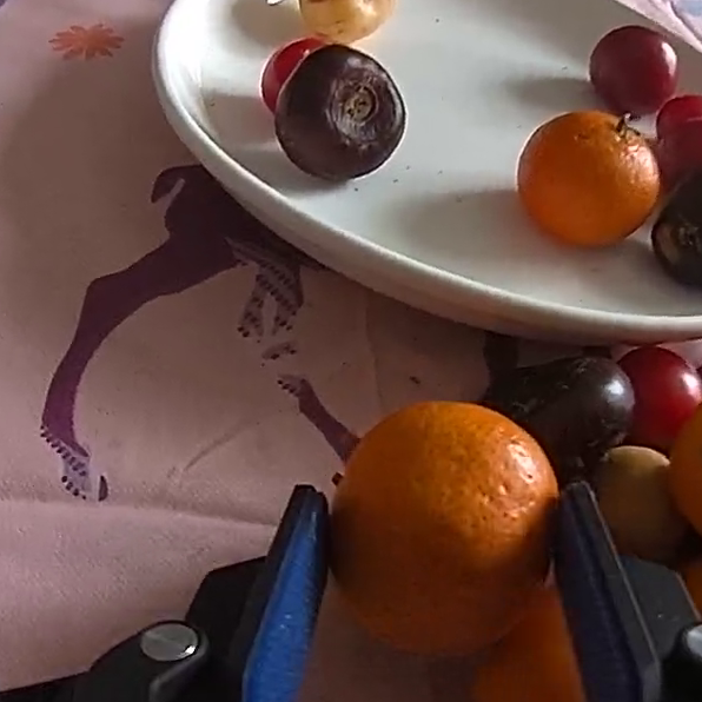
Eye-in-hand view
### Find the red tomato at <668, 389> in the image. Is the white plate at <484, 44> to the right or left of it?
left

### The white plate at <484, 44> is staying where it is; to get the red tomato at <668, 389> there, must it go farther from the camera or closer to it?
farther

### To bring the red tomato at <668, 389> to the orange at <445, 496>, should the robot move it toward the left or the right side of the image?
left

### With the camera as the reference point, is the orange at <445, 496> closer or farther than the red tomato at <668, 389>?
closer

